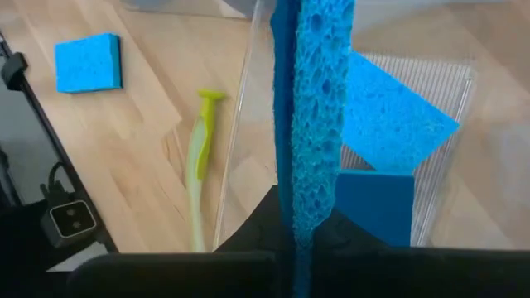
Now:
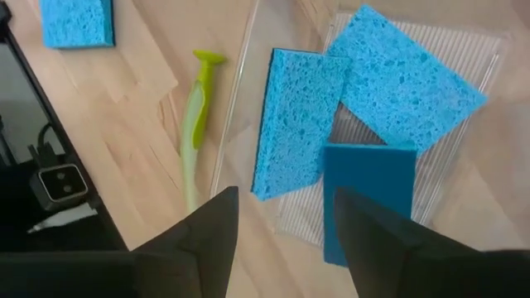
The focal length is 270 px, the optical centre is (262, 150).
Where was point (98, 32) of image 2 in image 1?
[107, 77]
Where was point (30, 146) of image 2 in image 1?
[41, 185]
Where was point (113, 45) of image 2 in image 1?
[121, 88]
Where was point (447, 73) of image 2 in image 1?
[422, 103]
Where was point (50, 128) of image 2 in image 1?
[60, 167]
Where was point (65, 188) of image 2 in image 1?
[75, 224]
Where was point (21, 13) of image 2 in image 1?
[36, 62]
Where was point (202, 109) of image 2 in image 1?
[205, 143]
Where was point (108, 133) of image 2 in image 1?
[116, 169]
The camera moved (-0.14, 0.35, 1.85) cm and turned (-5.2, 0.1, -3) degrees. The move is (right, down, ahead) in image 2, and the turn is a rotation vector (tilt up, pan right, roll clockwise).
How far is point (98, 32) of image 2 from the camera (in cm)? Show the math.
Match in image 1: (107, 77)
Lens distortion: small
Without the rotation = (107, 77) rotated by (5.2, -0.1, 3) degrees = (106, 41)
Disparity in y = 41 - 32 = 9 px, too small to triangulate
Depth: about 29.6 cm
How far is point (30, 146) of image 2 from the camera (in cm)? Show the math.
Match in image 1: (41, 185)
Lens distortion: small
Without the rotation = (41, 185) rotated by (5.2, -0.1, 3) degrees = (41, 149)
Disparity in x = 41 - 30 = 11 px
Pixels from centre = 41 - 262 = -221 px
Depth = (focal length * move right - pixels from centre * move ahead) / disparity = (270 * (-0.14) - (-221) * 1.85) / 11 = (-37.8 - (-408.85)) / 11 = 371.05 / 11 = 33.7 cm
